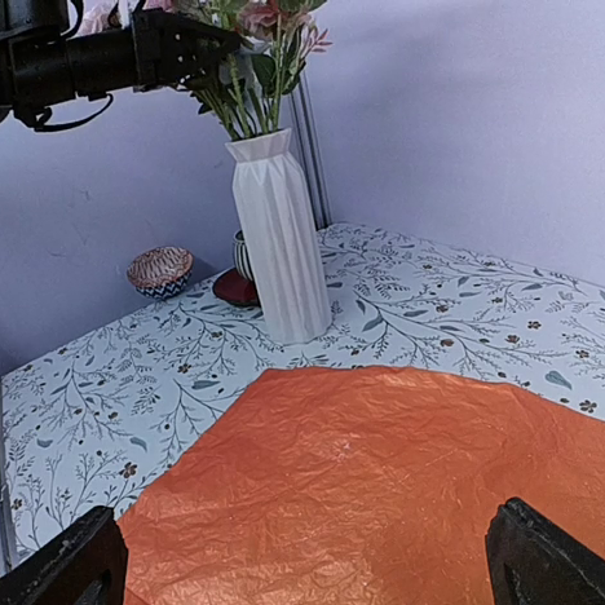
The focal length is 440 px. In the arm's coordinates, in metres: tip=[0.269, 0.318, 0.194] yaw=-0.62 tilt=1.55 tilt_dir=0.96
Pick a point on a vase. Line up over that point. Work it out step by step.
Vase: at (270, 193)
Spot straight below the gripper: below the picture
Gap right in the picture ≈ -0.030 m
Gap up in the picture ≈ 0.380 m
Picture right, in the arm's axes = (cos(yaw), sin(yaw)) = (cos(-0.62), sin(-0.62)) = (0.814, -0.581)
Picture up, in the arm's axes = (-sin(yaw), cos(yaw)) = (0.581, 0.814)
Move = gap right × picture right + gap up × picture up = -0.030 × (0.814, -0.581) + 0.380 × (0.581, 0.814) = (0.196, 0.327) m
New position = tip + move = (0.269, 0.318) + (0.196, 0.327) = (0.465, 0.645) m
Length of the move = √(0.196² + 0.327²) = 0.381 m
Already lined up (within 0.02 m)? 0.381 ≥ 0.02, so no
